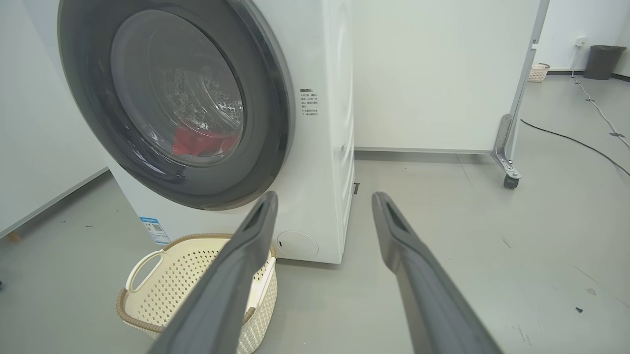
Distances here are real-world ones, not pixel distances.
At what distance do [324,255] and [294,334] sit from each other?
0.20m

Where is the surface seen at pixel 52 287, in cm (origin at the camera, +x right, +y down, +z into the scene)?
(-79.4, 28.4, 69.9)

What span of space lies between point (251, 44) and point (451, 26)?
765 millimetres

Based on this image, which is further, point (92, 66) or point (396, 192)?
point (396, 192)

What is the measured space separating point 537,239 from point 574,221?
0.583ft

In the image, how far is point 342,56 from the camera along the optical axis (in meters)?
0.52

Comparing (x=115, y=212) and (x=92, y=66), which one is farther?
(x=115, y=212)

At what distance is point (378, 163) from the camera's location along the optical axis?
116.5 centimetres

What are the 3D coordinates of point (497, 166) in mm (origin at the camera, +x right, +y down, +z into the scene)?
(801, -122, 1050)

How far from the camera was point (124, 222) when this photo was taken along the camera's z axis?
3.103ft

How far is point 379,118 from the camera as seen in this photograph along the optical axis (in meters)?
1.01

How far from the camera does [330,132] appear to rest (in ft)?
1.48

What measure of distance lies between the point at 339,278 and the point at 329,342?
16.8 cm

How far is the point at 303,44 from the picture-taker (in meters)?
0.38

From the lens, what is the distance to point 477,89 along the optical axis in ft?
2.87

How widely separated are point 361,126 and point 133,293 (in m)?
0.94

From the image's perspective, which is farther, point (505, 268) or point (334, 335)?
point (505, 268)

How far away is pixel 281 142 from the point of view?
0.43 meters

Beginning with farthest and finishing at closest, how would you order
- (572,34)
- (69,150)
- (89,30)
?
1. (572,34)
2. (69,150)
3. (89,30)

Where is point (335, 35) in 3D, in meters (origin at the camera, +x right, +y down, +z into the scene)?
(0.037, -0.280, 0.426)

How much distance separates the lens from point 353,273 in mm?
662

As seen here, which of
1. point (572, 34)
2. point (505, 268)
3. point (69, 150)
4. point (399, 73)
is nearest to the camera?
point (505, 268)

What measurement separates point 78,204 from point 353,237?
126.8 cm
